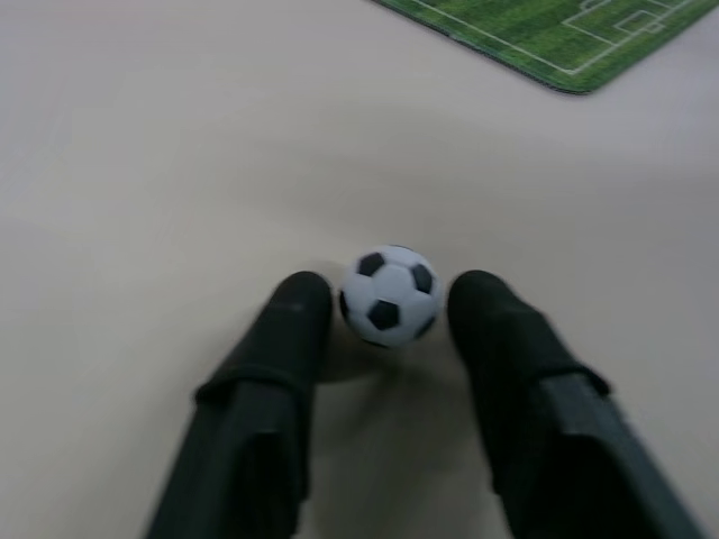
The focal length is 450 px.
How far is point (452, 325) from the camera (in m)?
0.10
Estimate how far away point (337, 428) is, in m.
0.09
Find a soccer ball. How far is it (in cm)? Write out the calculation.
Pixel: (389, 295)
Edges: (347, 324), (432, 271)
Size in the image = √((432 − 347)² + (324 − 271)²) = 100 px
Physical size ≈ 2.2 cm
Distance from the camera = focal length × physical size / size in the image = 450 × 2.2 / 100 = 9.9 cm
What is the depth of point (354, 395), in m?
0.09
